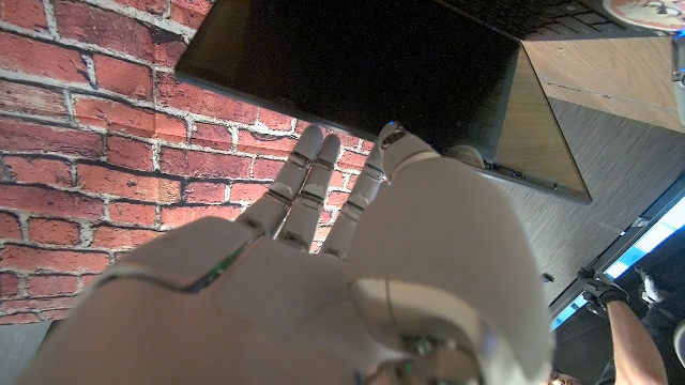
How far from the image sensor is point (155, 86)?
47.1cm

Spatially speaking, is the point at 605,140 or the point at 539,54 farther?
the point at 605,140

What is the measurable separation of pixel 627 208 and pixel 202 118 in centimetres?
207.5

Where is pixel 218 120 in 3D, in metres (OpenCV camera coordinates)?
(-0.290, -0.169, 0.538)

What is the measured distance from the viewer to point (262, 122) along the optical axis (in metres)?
0.581

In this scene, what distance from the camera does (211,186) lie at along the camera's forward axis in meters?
0.602

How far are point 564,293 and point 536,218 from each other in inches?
22.30

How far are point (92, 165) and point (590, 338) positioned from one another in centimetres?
247.1

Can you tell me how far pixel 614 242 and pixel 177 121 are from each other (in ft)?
7.209

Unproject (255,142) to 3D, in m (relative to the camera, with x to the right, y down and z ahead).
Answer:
(-0.231, -0.136, 0.599)

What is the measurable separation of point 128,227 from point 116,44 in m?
0.367

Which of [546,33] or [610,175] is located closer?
[546,33]

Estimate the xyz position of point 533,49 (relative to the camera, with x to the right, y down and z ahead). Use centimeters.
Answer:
(26.7, -20.0, 34.0)

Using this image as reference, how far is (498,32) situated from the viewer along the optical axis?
244mm

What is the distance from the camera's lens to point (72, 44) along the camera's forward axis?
1.331ft

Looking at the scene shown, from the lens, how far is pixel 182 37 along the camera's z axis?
45.1 centimetres

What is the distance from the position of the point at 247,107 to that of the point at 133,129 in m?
0.229

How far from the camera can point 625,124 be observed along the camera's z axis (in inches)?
49.75

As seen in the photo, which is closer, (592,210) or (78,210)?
(78,210)

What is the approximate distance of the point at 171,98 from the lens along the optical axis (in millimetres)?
488

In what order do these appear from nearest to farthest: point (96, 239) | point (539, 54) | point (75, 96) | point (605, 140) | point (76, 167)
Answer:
point (539, 54), point (75, 96), point (76, 167), point (96, 239), point (605, 140)

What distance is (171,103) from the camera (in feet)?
1.611

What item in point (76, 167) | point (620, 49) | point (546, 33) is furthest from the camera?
point (76, 167)
